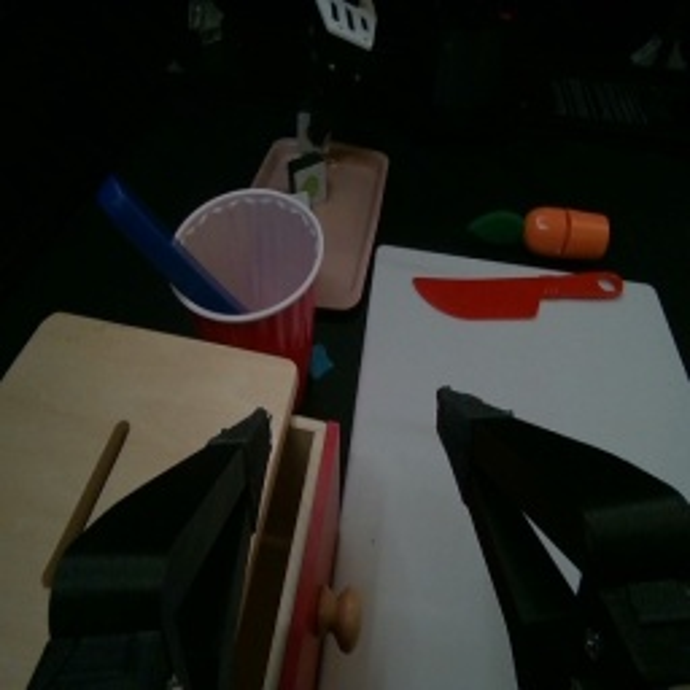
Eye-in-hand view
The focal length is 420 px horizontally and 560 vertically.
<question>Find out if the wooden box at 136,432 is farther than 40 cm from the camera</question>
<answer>no</answer>
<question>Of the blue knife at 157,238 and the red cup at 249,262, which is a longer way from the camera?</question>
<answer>red cup</answer>
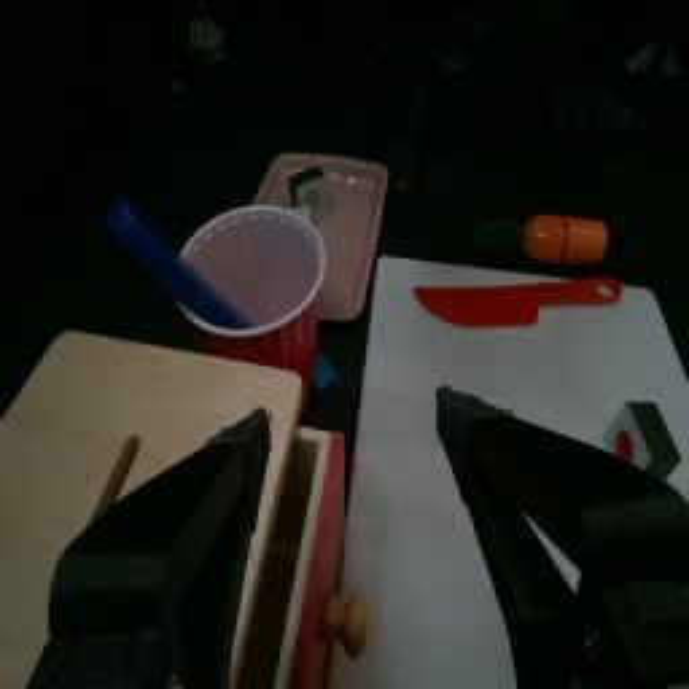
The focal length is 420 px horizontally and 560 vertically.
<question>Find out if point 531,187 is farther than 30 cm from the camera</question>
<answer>yes</answer>
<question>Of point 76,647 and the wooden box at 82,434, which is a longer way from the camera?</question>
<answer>wooden box at 82,434</answer>
